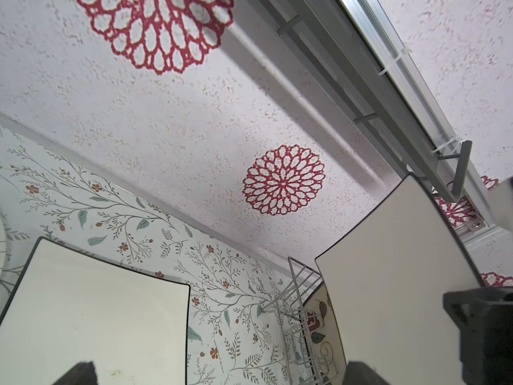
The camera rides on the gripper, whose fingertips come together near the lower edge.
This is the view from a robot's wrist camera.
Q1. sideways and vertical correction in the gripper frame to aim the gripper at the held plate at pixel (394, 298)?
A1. You'd move 20.8 centimeters right and 11.9 centimeters down.

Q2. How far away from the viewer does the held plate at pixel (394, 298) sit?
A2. Roughly 30.5 centimeters.

